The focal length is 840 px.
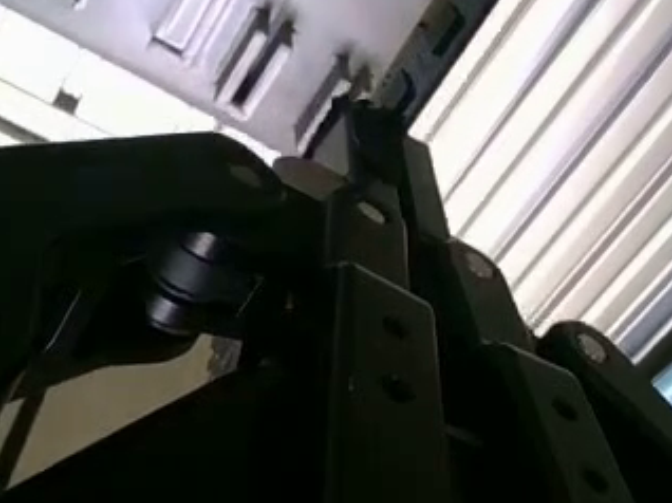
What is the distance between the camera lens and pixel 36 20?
12.31 inches

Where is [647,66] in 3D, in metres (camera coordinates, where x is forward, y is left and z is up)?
(0.342, -0.130, 0.077)

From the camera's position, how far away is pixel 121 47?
31.9 centimetres

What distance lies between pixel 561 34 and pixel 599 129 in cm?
4.8

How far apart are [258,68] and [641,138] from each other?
0.169 meters

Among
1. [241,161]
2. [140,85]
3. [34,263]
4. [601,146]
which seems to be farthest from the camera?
[601,146]

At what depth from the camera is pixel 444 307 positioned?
0.116 meters

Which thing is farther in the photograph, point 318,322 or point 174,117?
point 174,117

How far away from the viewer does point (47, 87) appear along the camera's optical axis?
0.334m

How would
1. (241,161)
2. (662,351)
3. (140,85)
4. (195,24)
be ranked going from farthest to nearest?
1. (662,351)
2. (140,85)
3. (195,24)
4. (241,161)

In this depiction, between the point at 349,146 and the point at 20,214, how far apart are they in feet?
0.239

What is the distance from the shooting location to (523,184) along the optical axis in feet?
1.209

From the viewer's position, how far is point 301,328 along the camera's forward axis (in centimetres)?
9.9

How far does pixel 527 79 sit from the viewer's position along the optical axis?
0.342 meters

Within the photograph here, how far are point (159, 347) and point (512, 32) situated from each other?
0.861 feet

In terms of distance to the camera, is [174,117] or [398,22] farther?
[174,117]

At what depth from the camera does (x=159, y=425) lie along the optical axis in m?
0.078

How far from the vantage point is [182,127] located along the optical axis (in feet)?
1.143

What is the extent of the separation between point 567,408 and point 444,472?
0.079 ft

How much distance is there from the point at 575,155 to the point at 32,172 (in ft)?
1.004

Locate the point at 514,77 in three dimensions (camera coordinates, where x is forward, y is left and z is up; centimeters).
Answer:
(34.1, -7.4, 7.2)

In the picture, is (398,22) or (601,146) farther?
(601,146)

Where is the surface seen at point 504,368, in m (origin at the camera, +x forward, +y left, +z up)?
(0.096, -0.019, -0.013)
